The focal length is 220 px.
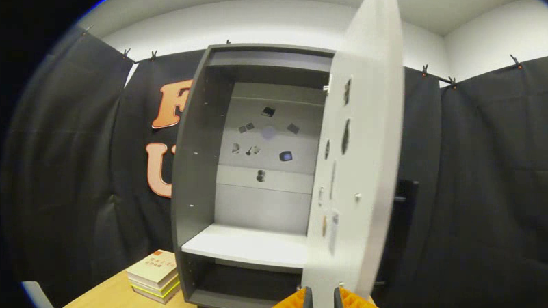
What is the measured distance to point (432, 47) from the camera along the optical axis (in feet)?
3.733

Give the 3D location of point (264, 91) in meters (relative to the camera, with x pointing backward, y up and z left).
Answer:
(-0.790, 0.259, 0.043)

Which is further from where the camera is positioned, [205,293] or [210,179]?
[210,179]

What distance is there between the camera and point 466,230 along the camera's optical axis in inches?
27.46

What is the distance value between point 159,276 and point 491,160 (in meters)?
1.438

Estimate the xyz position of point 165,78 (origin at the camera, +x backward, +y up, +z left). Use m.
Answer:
(-1.091, 0.507, 0.626)

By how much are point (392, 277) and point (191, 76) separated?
5.023 feet

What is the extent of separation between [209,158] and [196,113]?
18.2 cm

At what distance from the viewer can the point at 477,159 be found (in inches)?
29.33

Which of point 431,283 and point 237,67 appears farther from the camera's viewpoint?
point 431,283

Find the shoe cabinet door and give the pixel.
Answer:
(359, 147)

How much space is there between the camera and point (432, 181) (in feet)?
2.816

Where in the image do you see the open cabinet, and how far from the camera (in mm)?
[202, 167], 631 mm

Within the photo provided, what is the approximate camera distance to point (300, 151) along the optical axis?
74.0 centimetres

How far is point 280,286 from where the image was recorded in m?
0.558

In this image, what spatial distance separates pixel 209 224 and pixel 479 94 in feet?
4.642

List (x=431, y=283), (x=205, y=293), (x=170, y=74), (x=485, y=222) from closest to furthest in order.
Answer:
(x=205, y=293) < (x=485, y=222) < (x=431, y=283) < (x=170, y=74)

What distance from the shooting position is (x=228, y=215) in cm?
72.8

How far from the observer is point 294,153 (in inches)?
29.20
